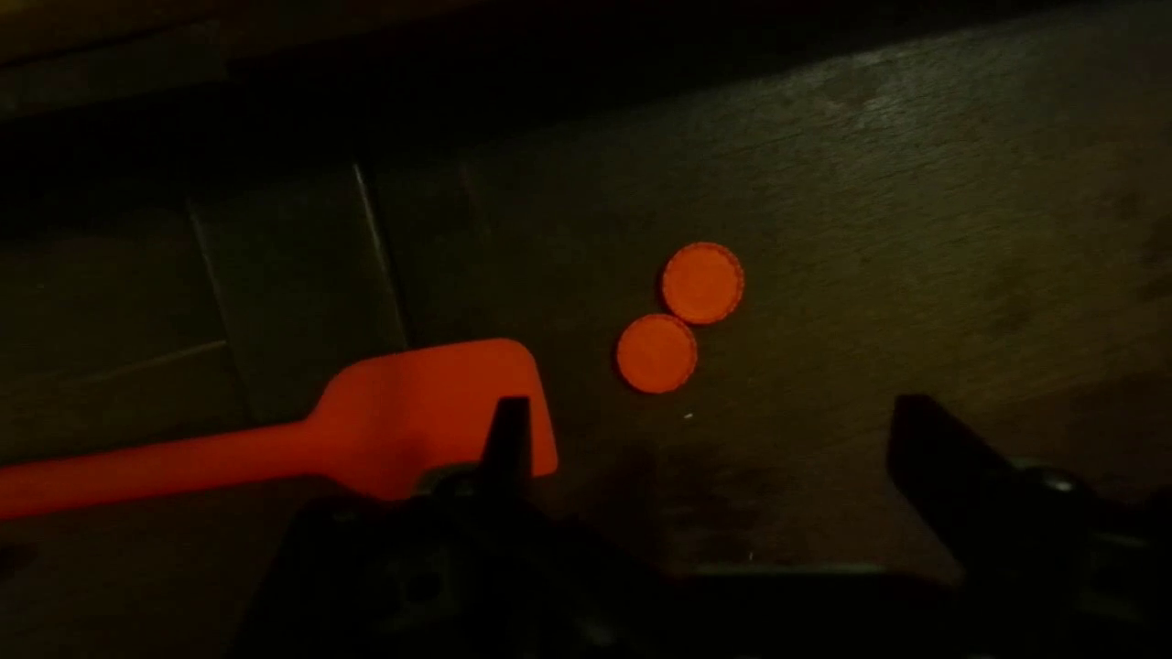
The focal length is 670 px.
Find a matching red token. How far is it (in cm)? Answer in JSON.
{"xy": [703, 282], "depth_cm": 26.2}
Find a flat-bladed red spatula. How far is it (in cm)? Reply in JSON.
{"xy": [429, 411], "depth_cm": 26.5}
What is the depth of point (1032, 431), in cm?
28.1
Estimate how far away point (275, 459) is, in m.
0.265
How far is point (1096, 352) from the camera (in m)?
0.276
